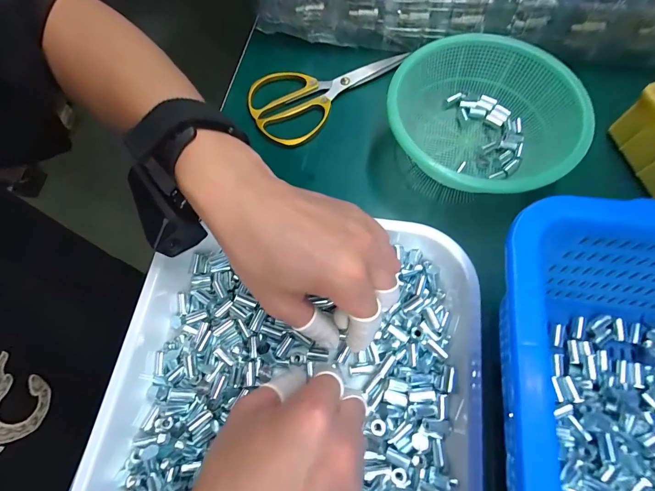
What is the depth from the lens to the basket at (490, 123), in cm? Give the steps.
Opposite edges: (386, 113), (595, 113)
Real size across the line of sight ≈ 19.6 cm
Size in the image = 595 - 386 = 209 px
Focal length ≈ 330 px
Distance = focal length · real size / size in the image = 330 · 19.6 / 209 = 30.9 cm
